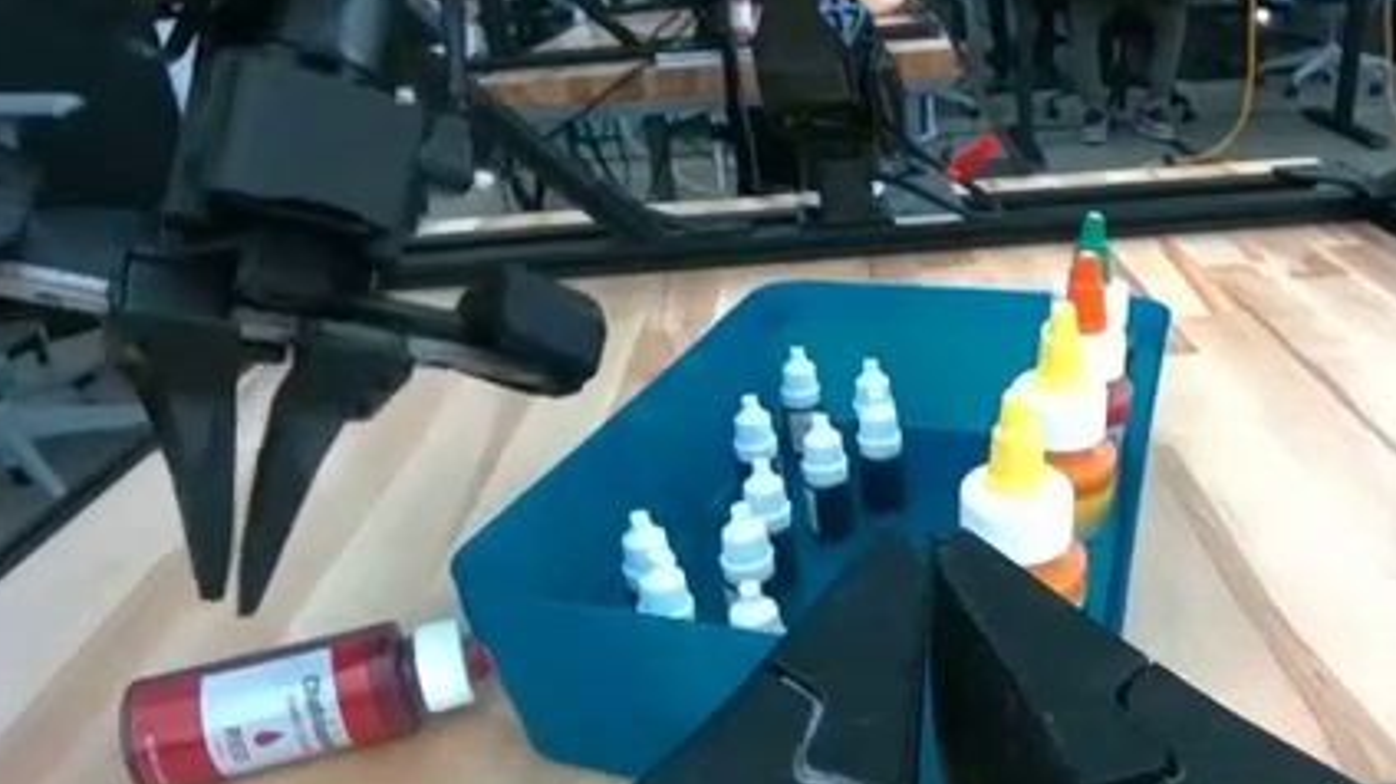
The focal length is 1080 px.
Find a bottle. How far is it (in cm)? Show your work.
Pixel: (225, 719)
Endpoints: (292, 647), (318, 756)
Size in pixels = √((318 − 292)² + (756 − 647)²) = 112 px
True size ≈ 3.4 cm
Distance = focal length × true size ÷ size in pixels = 1080 × 3.4 ÷ 112 = 32.8 cm
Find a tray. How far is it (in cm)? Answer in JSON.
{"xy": [620, 673], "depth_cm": 29.2}
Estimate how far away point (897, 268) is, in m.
0.70
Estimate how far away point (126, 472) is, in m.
0.50
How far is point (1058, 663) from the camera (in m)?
0.08
